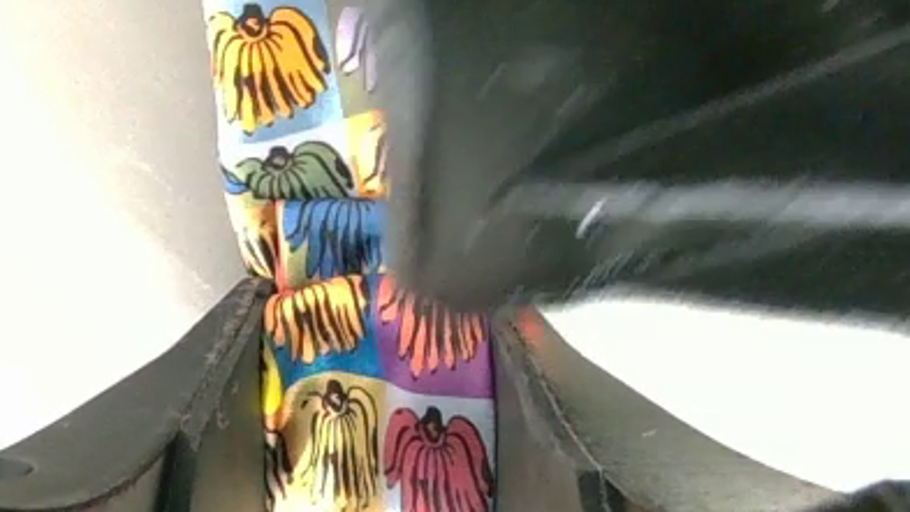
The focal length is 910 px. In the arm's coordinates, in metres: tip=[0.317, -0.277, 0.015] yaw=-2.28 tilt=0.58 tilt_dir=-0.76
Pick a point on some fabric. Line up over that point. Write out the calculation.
Fabric: pixel (376, 378)
Where the gripper would land: (376, 300)
Error right in the image ≈ -0.001 m
Error up in the image ≈ -0.002 m
Image right, in the arm's axes = (cos(yaw), sin(yaw)) = (cos(-2.28), sin(-2.28)) = (-0.651, -0.759)
Image up, in the arm's axes = (-sin(yaw), cos(yaw)) = (0.759, -0.651)
Move = error right × image right + error up × image up = -0.001 × (-0.651, -0.759) + (-0.002) × (0.759, -0.651) = (-0.001, 0.002) m
New position = tip + move = (0.317, -0.277) + (-0.001, 0.002) = (0.316, -0.275) m
Length of the move = √((-0.001)² + 0.002²) = 0.002 m
Lined up before the move (within 0.02 m)? 0.002 < 0.02, so yes
